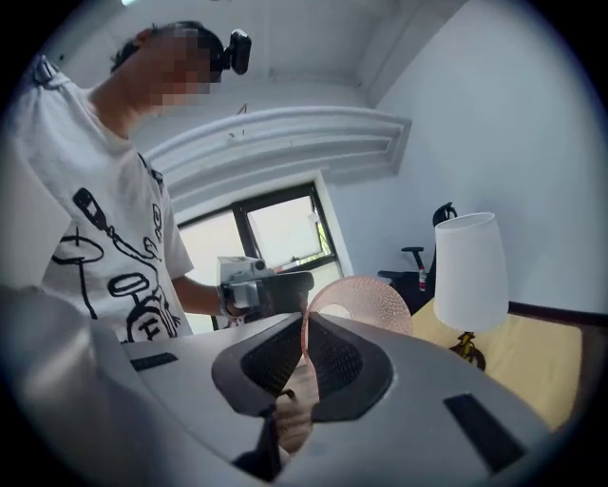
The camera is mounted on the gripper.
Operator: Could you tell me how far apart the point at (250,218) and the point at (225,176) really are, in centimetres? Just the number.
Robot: 53
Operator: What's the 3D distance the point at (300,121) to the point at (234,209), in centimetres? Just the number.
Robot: 107
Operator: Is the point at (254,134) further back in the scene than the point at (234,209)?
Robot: no
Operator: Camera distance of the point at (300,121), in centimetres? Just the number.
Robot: 92
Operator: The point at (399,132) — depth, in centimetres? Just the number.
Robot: 119
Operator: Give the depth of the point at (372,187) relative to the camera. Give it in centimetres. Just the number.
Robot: 145
